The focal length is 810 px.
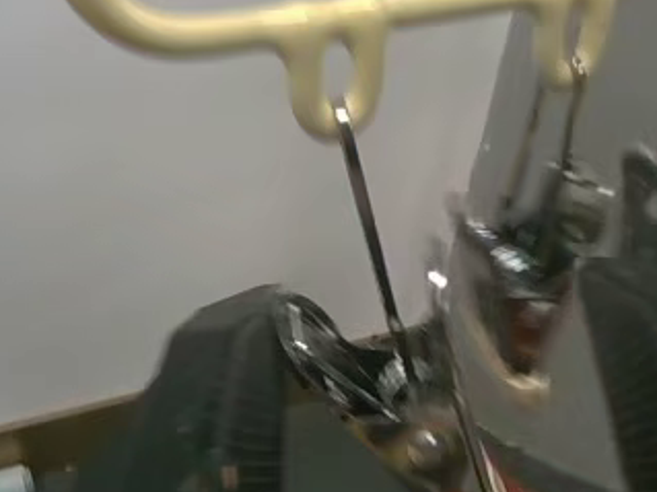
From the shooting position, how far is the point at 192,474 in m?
0.07

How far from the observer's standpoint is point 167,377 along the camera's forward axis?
0.271 feet

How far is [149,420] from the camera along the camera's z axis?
0.08 metres

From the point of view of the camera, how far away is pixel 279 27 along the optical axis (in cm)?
12.1

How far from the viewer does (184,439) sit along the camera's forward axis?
0.243ft
